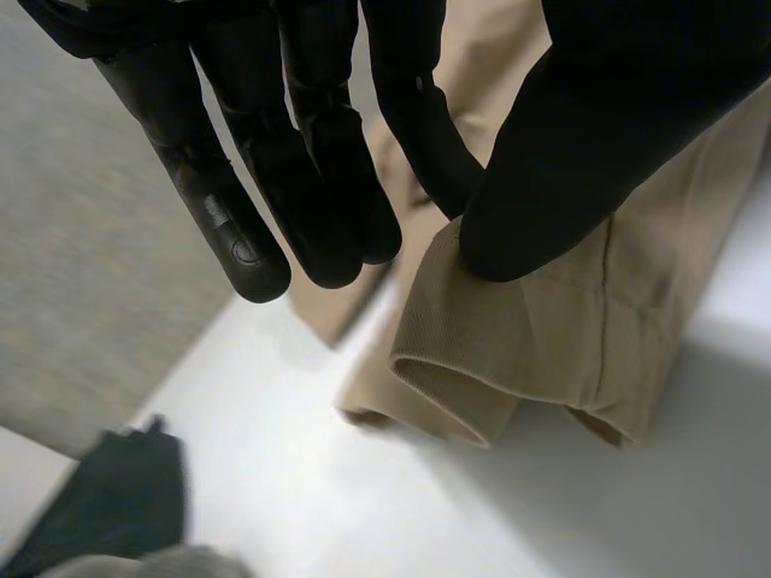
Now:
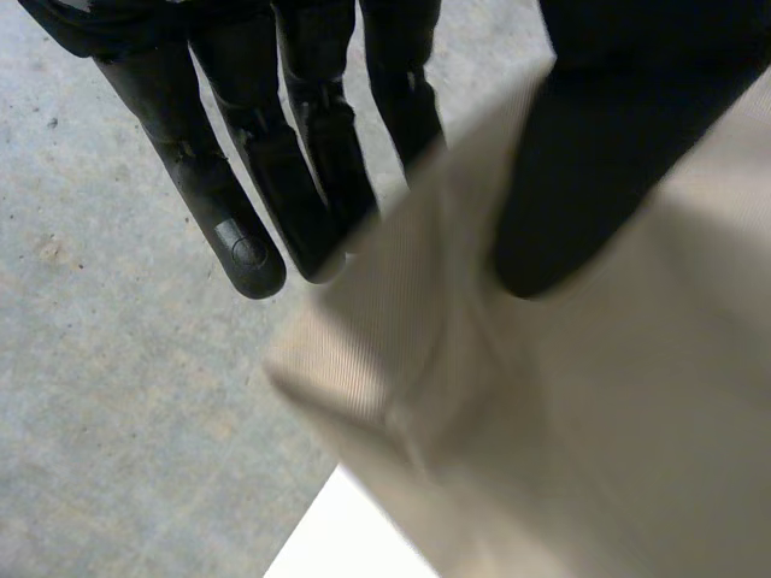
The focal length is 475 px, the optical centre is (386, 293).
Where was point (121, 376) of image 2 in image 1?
[21, 211]
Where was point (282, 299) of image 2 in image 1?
hidden
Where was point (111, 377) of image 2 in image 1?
[11, 211]
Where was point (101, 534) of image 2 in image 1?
[8, 346]
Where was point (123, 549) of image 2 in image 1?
[30, 360]
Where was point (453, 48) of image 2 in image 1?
out of view
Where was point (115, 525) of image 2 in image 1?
[21, 340]
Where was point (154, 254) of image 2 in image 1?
[51, 99]
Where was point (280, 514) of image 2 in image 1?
[172, 344]
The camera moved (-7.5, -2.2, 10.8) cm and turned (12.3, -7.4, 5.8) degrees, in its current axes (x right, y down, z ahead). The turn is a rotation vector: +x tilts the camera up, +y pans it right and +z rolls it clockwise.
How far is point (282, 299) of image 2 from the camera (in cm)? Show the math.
Same point in image 1: hidden, so can't triangulate
Estimated depth ≈ 57.3 cm
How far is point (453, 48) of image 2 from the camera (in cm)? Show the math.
Same point in image 1: out of view, so can't triangulate
Estimated depth ≈ 63.2 cm
